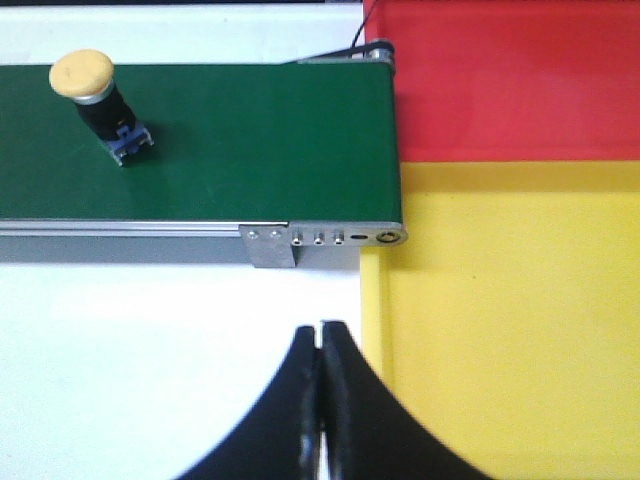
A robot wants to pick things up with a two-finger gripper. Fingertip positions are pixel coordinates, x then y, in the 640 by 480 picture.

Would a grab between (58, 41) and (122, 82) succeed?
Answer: No

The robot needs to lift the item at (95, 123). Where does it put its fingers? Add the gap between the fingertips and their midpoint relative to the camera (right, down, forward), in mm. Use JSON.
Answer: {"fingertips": [[57, 123], [142, 83]], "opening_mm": 59, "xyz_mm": [-142, -82, 325]}

